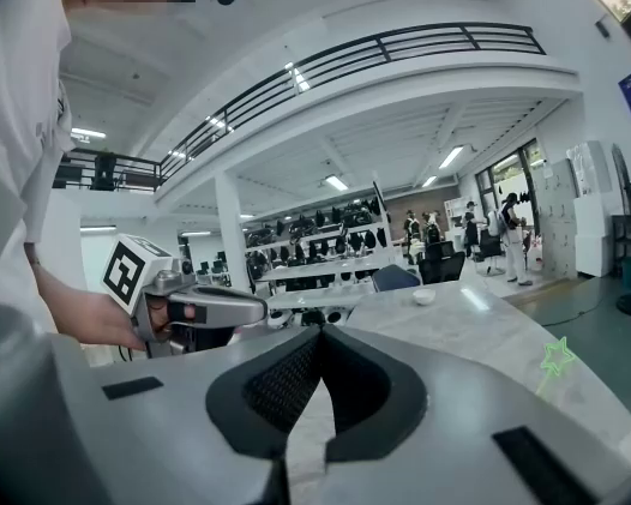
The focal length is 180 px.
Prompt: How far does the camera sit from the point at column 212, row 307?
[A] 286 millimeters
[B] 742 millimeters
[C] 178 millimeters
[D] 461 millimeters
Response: C

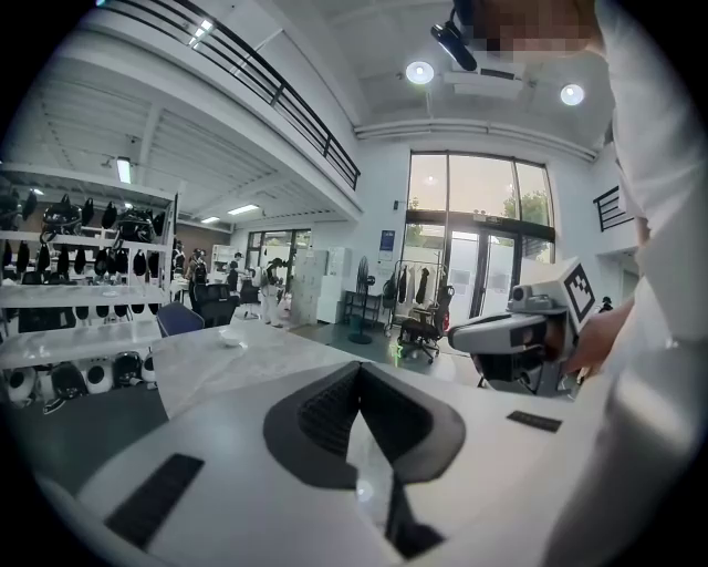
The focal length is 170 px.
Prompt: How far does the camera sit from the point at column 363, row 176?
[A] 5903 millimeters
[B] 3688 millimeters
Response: B

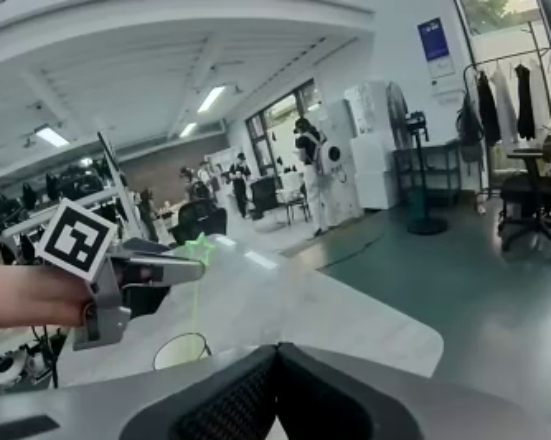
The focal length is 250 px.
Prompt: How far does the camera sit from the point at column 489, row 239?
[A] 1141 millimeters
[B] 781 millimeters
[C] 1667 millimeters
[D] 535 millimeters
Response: C

